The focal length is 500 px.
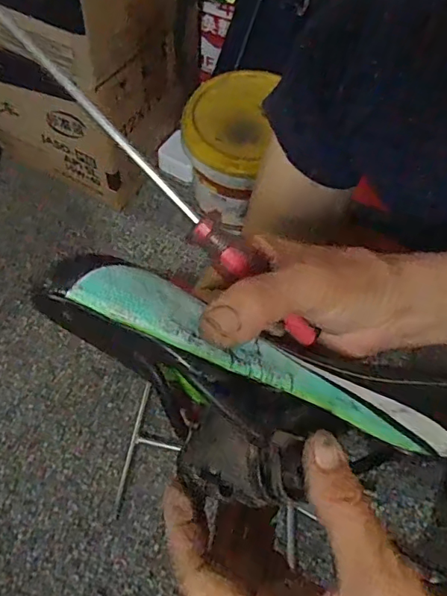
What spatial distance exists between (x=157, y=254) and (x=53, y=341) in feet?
0.654

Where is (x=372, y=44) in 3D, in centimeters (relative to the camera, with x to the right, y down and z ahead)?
(17.9, -31.4, 63.8)

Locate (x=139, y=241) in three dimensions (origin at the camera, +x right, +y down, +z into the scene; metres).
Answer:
(-0.136, -0.090, 0.771)

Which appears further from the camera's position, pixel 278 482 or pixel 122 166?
pixel 122 166

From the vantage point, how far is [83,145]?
68.9 centimetres

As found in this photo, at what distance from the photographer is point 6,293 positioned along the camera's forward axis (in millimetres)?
712

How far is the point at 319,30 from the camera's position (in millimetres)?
637

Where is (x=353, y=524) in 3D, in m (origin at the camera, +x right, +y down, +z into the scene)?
(0.049, 0.089, 0.209)

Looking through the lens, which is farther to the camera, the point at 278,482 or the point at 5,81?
the point at 5,81

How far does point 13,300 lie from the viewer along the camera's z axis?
0.708m

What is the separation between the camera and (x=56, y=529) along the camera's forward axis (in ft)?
1.870

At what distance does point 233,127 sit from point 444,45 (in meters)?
0.265

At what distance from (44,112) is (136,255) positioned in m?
0.246

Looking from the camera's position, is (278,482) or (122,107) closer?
(278,482)

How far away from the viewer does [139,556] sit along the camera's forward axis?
1.863ft

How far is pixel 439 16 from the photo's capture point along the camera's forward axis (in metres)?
0.605

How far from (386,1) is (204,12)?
0.874ft

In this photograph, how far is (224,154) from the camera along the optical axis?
639 mm

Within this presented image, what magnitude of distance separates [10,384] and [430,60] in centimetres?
68.3

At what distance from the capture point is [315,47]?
65.3 cm

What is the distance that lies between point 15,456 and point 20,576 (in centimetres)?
13.2
